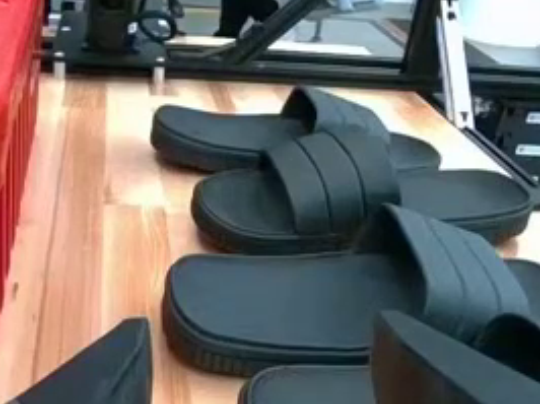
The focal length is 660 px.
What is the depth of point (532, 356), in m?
0.297
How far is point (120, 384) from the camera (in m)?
0.081
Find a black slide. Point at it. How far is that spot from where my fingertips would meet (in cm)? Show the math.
Where the fingertips would meet: pixel (269, 346), depth ≈ 11.0 cm
Black slide: pixel (206, 141), depth ≈ 52.4 cm
Forward = object depth - fingertip depth = 52.4 - 11.0 = 41.4 cm
Right of the fingertips ≈ -1.2 cm
Down from the fingertips ≈ -9.1 cm
Distance = sqrt(forward^2 + right^2 + down^2) = sqrt(41.4^2 + (-1.2)^2 + (-9.1)^2) = 42.4 cm
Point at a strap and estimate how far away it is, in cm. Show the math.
Location: (471, 289)
Opposite edges: (384, 207), (490, 319)
Span in pixels = sqrt((490 - 384)^2 + (319 - 207)^2) = 154 px
Actual span ≈ 8.4 cm
Distance = focal length * actual span / span in pixels = 660 * 8.4 / 154 = 36.0 cm
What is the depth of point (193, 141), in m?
0.522
